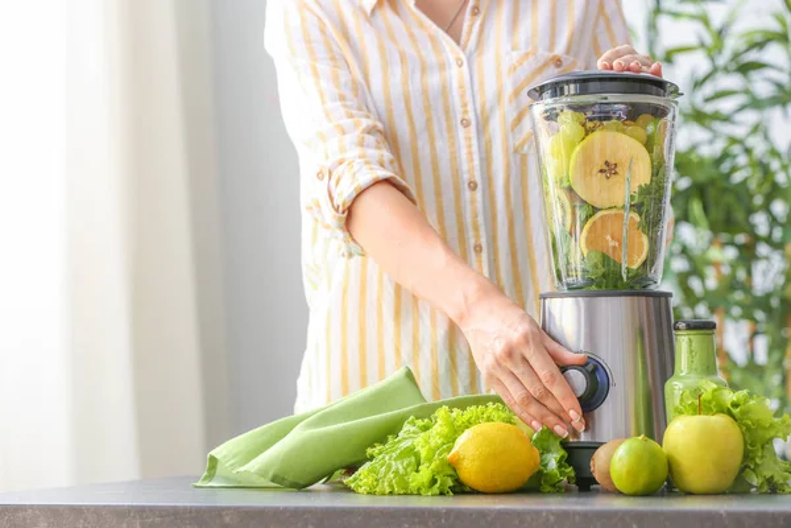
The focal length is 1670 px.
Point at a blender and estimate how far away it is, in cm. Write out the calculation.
Pixel: (608, 246)
Endpoints: (592, 483), (600, 71)
Span in pixels = √((600 - 592)² + (483 - 71)²) = 412 px
Real span ≈ 40.7 cm
Distance = focal length · real span / span in pixels = 1670 · 40.7 / 412 = 165.0 cm
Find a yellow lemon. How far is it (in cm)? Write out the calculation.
Pixel: (495, 458)
Endpoints: (448, 456), (539, 460)
Span in pixels = √((539 - 448)² + (460 - 456)²) = 91 px
Real span ≈ 8.3 cm
Distance = focal length · real span / span in pixels = 1670 · 8.3 / 91 = 152.3 cm
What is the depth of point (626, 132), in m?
1.658
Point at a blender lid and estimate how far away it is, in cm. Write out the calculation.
Pixel: (603, 85)
Endpoints: (527, 90), (676, 85)
Span in pixels = √((676 - 527)² + (90 - 85)²) = 149 px
Real span ≈ 14.8 cm
Distance = focal length · real span / span in pixels = 1670 · 14.8 / 149 = 165.9 cm
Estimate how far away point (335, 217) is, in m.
1.936
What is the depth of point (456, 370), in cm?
211.9
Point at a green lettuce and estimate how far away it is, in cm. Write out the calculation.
Pixel: (433, 450)
Endpoints: (346, 479), (559, 445)
Span in pixels = √((559 - 346)² + (479 - 445)²) = 216 px
Real span ≈ 20.3 cm
Distance = focal length · real span / span in pixels = 1670 · 20.3 / 216 = 156.9 cm
